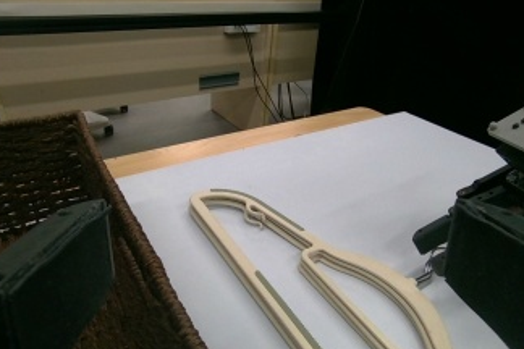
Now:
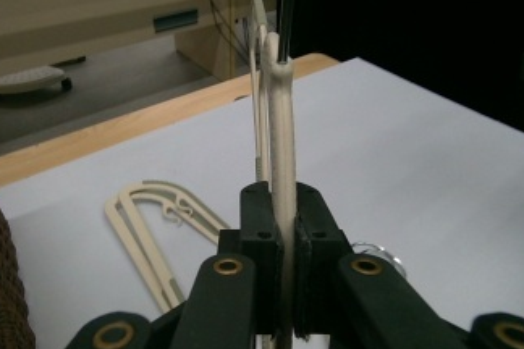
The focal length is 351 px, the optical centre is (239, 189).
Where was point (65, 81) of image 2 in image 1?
[108, 128]
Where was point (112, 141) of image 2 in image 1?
[184, 160]
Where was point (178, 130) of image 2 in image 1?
[247, 154]
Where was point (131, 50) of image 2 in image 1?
[170, 106]
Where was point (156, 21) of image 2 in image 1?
[201, 80]
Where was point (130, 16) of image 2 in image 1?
[179, 73]
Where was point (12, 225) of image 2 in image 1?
hidden
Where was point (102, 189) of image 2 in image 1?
[183, 194]
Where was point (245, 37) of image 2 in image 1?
[278, 102]
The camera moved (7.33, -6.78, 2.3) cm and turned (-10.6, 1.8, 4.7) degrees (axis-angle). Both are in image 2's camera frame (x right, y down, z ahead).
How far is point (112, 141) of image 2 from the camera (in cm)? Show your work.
Same point in image 1: (184, 160)
Lens distortion: small
Without the rotation = (184, 160) rotated by (10.6, -1.8, -4.7) degrees = (166, 98)
Disparity in x = 166 − 112 = 54 px
Pixels from centre = 166 − 239 = -73 px
Depth = (focal length × move right − pixels from centre × move ahead) ÷ disparity = (351 × 7.33 − (-73) × 2.3) ÷ 54 = (2572.83 − (-167.9)) ÷ 54 = 2740.73 ÷ 54 = 50.8 cm
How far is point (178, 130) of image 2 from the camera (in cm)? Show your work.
Same point in image 1: (247, 154)
Lens distortion: small
Without the rotation = (247, 154) rotated by (10.6, -1.8, -4.7) degrees = (230, 86)
Disparity in x = 230 − 178 = 52 px
Pixels from centre = 230 − 239 = -9 px
Depth = (focal length × move right − pixels from centre × move ahead) ÷ disparity = (351 × 7.33 − (-9) × 2.3) ÷ 52 = (2572.83 − (-20.7)) ÷ 52 = 2593.53 ÷ 52 = 49.9 cm
